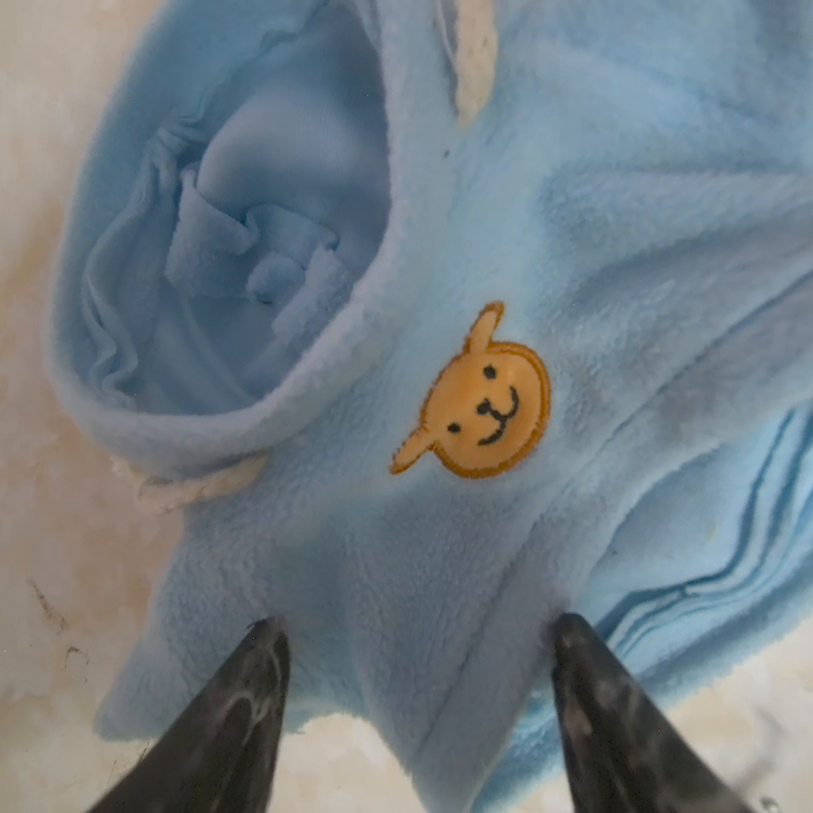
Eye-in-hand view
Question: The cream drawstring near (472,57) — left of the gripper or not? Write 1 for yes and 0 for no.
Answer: 0

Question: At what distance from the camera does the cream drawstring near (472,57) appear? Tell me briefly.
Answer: Maybe 0.070 m.

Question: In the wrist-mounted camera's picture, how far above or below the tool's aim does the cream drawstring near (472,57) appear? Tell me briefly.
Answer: Target offset 0.099 m up.

